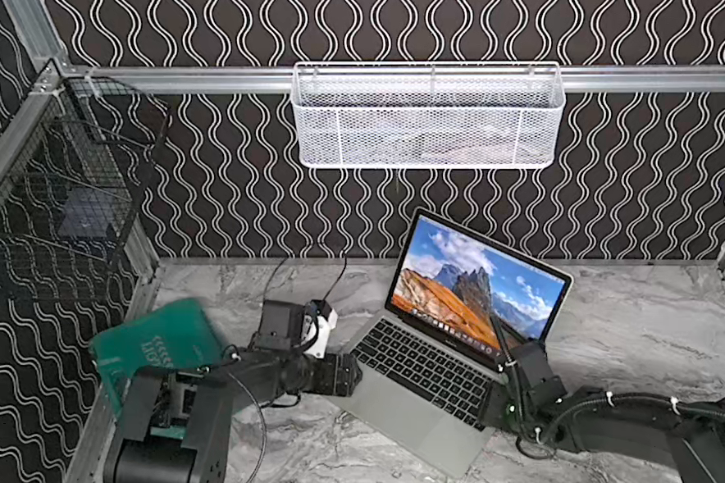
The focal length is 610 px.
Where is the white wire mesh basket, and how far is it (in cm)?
(407, 115), 104.2 cm
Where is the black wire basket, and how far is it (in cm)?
(67, 193), 99.0 cm
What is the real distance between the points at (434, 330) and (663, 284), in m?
0.476
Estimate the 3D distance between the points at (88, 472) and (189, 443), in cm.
54.4
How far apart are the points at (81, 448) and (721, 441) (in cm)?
96.2
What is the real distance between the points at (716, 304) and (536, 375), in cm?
57.3
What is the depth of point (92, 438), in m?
1.034
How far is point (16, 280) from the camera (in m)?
0.864
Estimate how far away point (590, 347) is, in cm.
110.6
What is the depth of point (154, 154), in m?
1.090
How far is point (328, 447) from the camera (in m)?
0.975
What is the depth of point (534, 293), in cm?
99.5
